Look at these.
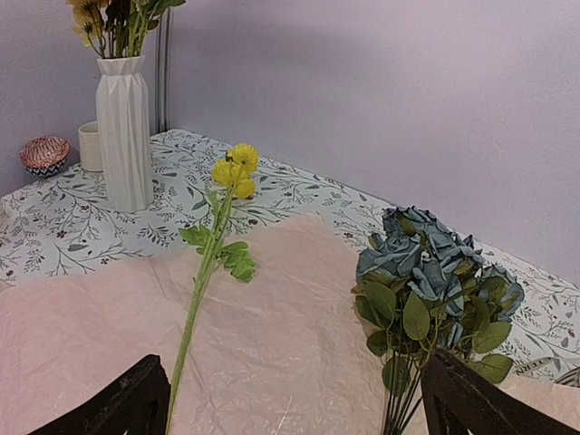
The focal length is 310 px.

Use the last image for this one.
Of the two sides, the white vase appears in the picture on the left.
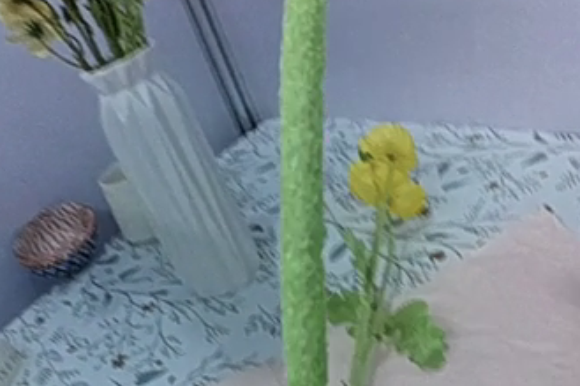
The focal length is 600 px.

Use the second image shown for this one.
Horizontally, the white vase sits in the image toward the left.
